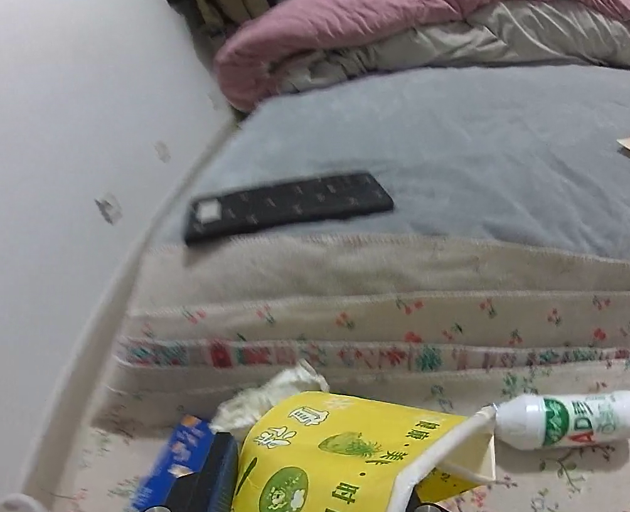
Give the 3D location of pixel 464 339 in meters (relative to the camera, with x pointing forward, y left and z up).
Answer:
(0.247, -0.103, -0.053)

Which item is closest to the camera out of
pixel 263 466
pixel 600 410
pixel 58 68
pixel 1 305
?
pixel 263 466

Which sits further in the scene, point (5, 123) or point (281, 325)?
point (5, 123)

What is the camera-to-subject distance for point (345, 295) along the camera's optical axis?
254 mm

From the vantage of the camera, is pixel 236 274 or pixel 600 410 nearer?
pixel 600 410

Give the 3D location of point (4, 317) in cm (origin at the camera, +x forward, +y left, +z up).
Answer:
(65.8, 69.6, -9.3)

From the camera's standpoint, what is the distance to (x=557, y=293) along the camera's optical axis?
0.231 m

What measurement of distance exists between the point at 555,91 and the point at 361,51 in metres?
0.472

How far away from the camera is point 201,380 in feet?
0.895

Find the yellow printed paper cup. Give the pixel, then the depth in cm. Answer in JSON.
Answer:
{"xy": [328, 499], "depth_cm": 7.1}

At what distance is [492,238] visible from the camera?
0.243m

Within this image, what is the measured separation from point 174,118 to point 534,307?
183.3 centimetres

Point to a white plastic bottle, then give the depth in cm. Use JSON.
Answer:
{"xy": [572, 417], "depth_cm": 18.5}

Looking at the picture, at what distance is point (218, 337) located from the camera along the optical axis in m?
0.264

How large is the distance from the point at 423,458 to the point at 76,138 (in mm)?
1304

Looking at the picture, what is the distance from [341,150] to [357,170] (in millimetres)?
63

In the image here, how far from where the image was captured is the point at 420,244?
0.822 feet

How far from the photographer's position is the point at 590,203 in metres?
0.265

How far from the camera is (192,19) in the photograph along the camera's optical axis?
2.114m
